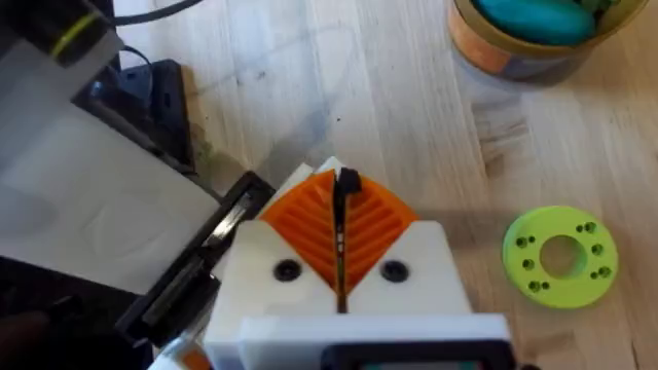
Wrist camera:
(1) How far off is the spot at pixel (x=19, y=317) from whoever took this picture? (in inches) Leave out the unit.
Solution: 45.3
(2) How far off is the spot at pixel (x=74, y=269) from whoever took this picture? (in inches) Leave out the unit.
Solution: 6.6
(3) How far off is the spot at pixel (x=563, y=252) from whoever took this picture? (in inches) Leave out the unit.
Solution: 13.3
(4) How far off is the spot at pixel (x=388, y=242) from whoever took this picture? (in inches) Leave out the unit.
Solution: 5.9
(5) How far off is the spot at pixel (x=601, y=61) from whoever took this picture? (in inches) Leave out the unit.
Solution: 14.1
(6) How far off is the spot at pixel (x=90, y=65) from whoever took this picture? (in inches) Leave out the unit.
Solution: 5.6
